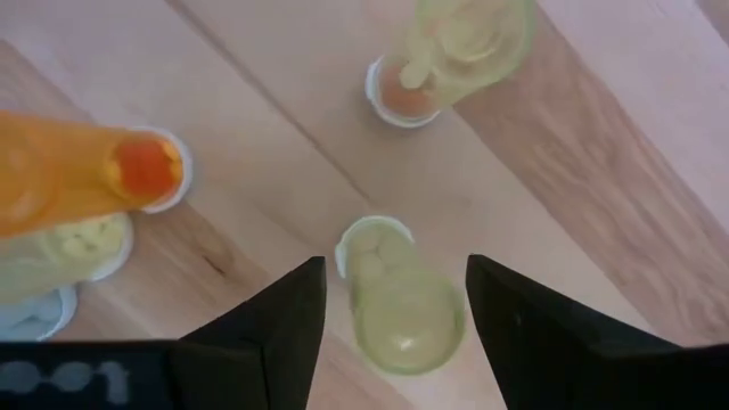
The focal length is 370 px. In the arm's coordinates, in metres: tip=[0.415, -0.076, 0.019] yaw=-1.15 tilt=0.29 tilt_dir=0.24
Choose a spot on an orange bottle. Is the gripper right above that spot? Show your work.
Orange bottle: pixel (80, 182)
Spot straight below the gripper: (391, 257)
Gap right in the picture: about -0.070 m
Gap up in the picture: about 0.026 m
Picture right, in the arm's axes = (cos(yaw), sin(yaw)) = (cos(-1.15), sin(-1.15)) = (0.408, -0.913)
Picture up, in the arm's axes = (-sin(yaw), cos(yaw)) = (0.913, 0.408)
Move = gap right * picture right + gap up * picture up = -0.070 * (0.408, -0.913) + 0.026 * (0.913, 0.408) = (-0.005, 0.075) m
Target = tip + move = (0.415, -0.076) + (-0.005, 0.075) = (0.410, -0.001) m
Length of the move = sqrt((-0.005)^2 + 0.075^2) = 0.075 m
Lined up (within 0.02 m)? 0.075 >= 0.02, so no
